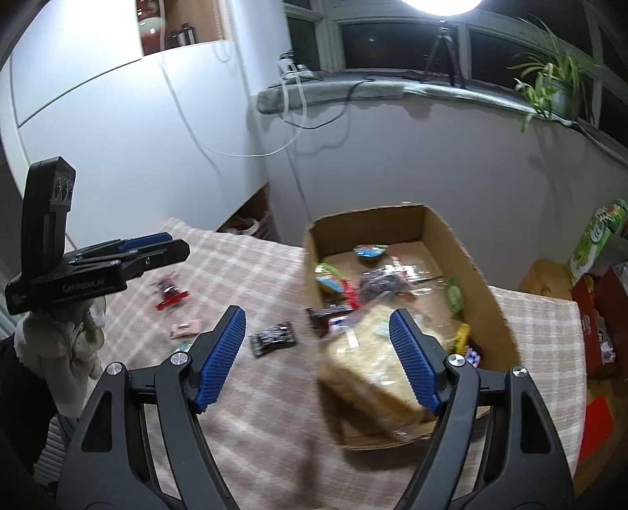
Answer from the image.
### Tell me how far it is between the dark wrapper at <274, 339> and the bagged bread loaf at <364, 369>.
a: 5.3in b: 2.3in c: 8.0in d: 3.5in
a

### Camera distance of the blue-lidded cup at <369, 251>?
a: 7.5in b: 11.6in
b

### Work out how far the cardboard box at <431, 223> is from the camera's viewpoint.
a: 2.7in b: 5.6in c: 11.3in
c

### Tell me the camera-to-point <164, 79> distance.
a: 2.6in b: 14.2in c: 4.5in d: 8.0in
b

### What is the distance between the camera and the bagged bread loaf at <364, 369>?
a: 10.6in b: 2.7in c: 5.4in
c

